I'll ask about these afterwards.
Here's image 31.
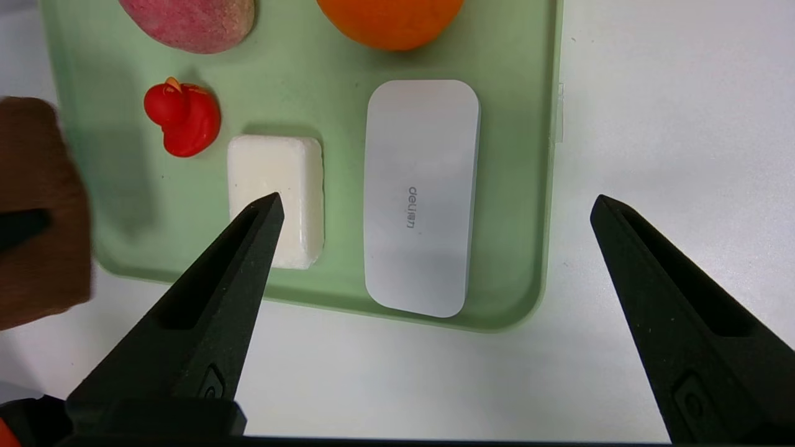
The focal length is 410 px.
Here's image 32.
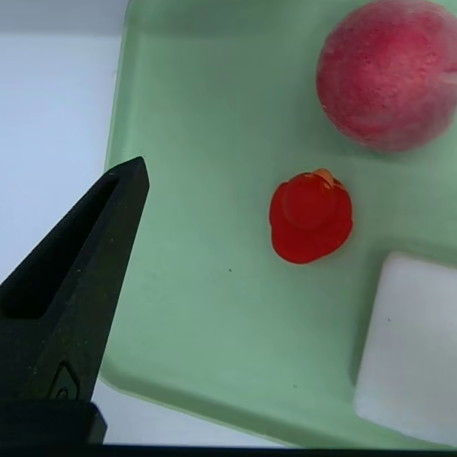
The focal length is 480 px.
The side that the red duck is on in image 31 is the left.
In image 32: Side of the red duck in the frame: right.
